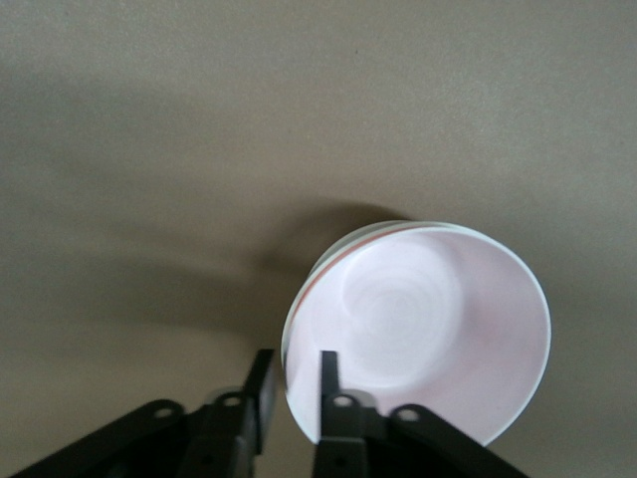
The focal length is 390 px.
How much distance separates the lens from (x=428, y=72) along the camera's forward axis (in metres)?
0.176

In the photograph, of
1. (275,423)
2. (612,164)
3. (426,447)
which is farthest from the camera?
(275,423)

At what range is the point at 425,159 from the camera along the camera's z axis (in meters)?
0.188

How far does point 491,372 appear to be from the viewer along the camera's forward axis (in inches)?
7.42

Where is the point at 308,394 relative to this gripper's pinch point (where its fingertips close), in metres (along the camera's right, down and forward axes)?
(0.004, 0.006, 0.008)

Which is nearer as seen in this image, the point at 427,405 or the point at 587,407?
the point at 427,405

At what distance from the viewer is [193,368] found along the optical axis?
8.44 inches

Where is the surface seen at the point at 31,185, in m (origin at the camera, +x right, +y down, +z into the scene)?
(-0.135, -0.027, 0.178)

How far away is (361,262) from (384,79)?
8.6cm

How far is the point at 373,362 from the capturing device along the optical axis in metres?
0.205

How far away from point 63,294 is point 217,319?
78mm

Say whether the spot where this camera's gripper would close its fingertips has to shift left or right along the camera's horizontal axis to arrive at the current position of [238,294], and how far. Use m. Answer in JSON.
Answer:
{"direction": "left", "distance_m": 0.033}

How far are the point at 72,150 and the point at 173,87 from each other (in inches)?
2.19

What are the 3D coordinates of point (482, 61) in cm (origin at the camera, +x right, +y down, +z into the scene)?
(7.4, -8.4, 17.6)

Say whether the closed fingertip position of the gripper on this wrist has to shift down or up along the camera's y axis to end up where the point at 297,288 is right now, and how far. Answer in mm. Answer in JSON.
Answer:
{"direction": "up", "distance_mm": 39}

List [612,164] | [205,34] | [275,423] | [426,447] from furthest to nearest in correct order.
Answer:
[275,423] → [612,164] → [205,34] → [426,447]

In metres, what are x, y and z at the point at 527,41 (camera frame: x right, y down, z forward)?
(0.094, -0.092, 0.174)

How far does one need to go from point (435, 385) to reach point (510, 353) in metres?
0.043

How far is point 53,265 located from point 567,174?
0.262 metres

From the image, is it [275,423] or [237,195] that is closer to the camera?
[237,195]

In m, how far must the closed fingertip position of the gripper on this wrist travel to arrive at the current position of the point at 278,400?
0.065

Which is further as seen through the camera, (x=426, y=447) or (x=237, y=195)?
(x=237, y=195)

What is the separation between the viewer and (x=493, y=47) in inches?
6.87

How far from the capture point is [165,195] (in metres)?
0.184

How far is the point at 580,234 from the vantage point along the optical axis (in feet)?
0.668

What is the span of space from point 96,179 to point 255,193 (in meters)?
0.074

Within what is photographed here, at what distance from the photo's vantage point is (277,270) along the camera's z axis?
0.657 ft
